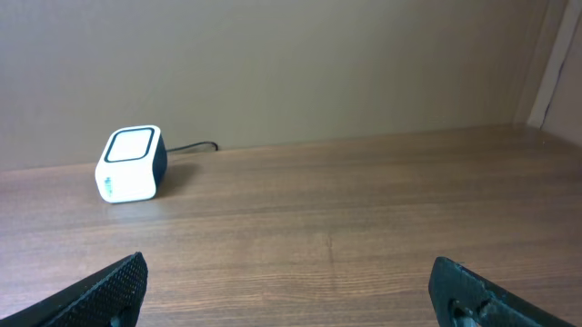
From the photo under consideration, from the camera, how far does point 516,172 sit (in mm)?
466

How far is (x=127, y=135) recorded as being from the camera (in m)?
0.51

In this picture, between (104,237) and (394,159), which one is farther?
(394,159)

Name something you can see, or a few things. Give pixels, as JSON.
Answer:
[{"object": "dark cable", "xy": [194, 144]}]

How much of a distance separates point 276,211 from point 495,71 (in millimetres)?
519

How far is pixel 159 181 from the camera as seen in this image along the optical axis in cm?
50.1

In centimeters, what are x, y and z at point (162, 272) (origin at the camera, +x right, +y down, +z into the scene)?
(-14.5, 12.6, 33.7)

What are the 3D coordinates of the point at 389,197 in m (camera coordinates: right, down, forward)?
(0.148, 0.052, 0.431)

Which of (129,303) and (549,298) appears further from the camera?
(549,298)

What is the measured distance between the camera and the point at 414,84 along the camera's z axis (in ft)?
1.92

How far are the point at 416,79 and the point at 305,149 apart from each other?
0.26 metres

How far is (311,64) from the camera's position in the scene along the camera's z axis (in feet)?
1.84

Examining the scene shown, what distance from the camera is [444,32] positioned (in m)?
0.54

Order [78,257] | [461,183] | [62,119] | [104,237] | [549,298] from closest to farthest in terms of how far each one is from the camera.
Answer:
[549,298] → [78,257] → [104,237] → [461,183] → [62,119]

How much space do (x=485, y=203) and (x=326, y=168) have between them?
0.24 meters

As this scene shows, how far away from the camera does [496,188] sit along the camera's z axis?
43.0 cm

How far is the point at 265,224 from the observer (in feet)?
1.30

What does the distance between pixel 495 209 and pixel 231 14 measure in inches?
20.10
